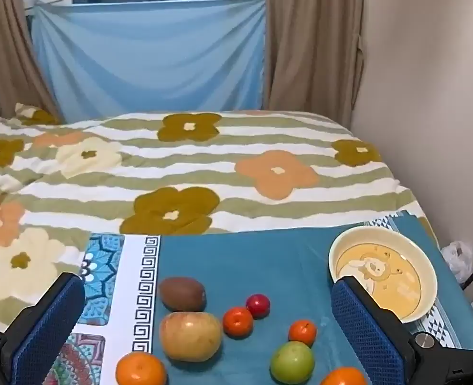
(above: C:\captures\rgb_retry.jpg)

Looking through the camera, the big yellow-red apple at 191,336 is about 0.29 m away.
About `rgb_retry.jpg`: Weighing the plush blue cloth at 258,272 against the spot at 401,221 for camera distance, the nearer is the plush blue cloth at 258,272.
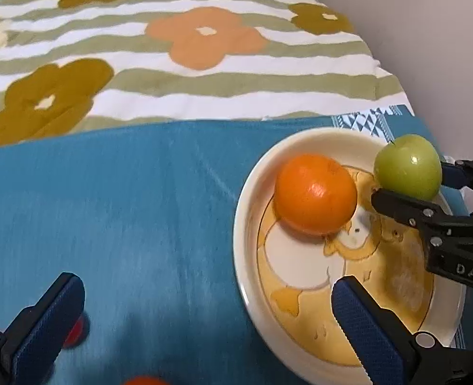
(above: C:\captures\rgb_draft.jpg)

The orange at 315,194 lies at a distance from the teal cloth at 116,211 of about 0.14 m.
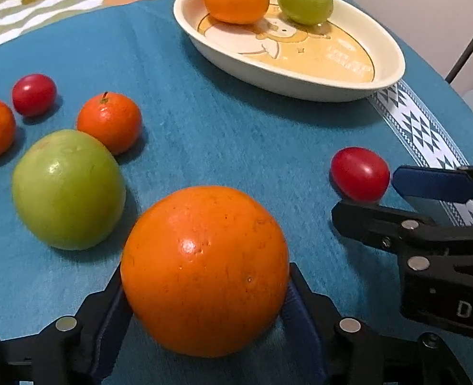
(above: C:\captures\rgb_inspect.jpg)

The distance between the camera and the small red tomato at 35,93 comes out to 0.15 m.
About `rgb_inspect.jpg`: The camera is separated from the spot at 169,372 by 0.11 m.
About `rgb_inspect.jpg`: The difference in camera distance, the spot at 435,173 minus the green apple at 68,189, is 0.04 m.
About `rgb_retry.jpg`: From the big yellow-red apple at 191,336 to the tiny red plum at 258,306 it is 0.11 m.
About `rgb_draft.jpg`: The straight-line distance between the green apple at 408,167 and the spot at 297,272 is 0.10 m.
